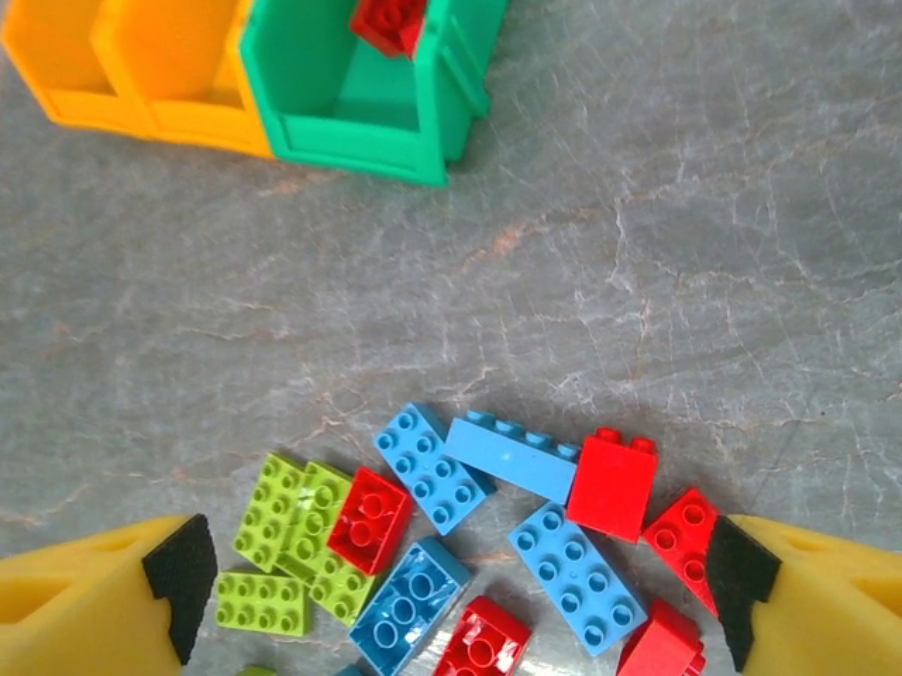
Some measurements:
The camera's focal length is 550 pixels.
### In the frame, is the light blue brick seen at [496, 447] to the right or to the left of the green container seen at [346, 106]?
right

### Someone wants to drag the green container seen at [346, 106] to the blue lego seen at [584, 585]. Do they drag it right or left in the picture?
right

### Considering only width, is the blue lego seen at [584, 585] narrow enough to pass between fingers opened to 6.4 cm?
Yes

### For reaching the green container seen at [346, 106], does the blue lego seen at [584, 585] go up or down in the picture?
up

